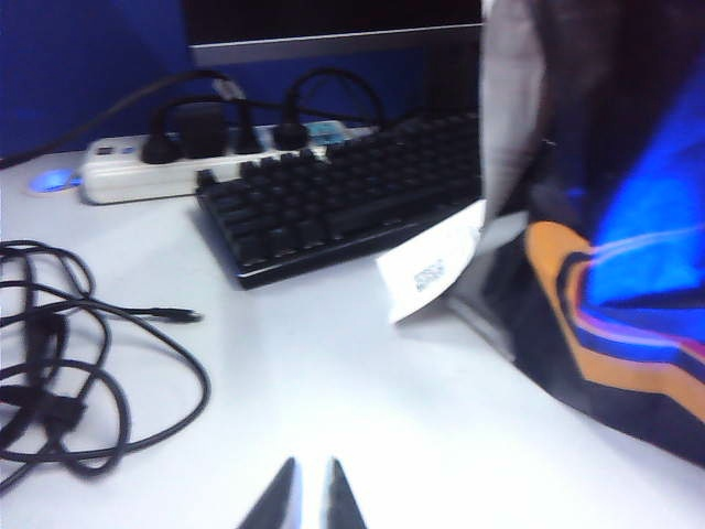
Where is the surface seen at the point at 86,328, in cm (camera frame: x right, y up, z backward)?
(-18.1, -4.2, -33.1)

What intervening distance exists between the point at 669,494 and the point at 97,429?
29.0 centimetres

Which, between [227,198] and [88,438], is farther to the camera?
[227,198]

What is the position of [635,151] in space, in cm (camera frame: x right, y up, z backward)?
(8.2, 3.4, -15.0)

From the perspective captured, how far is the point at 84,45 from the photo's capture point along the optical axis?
55.1cm

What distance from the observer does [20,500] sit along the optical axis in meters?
0.233

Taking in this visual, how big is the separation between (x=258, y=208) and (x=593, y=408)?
277mm

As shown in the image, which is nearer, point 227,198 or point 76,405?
point 76,405

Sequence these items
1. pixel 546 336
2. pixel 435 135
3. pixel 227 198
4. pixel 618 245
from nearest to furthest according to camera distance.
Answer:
1. pixel 618 245
2. pixel 546 336
3. pixel 227 198
4. pixel 435 135

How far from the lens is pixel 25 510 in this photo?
229mm

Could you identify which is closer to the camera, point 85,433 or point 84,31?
point 85,433

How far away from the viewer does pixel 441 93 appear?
1.927ft

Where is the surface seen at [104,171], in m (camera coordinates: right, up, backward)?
(-0.243, 0.089, -0.473)

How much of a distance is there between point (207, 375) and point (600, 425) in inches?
8.86

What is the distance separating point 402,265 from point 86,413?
0.758 ft

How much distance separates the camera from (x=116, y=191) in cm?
48.0

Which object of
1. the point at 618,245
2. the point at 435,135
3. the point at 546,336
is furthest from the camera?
the point at 435,135

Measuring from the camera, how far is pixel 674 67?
0.434 ft

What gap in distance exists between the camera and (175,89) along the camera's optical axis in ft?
1.980

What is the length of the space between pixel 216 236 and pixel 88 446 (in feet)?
0.599

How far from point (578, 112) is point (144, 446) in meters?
0.250

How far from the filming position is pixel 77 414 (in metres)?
0.264

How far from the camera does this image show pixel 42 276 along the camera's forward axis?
1.247 ft
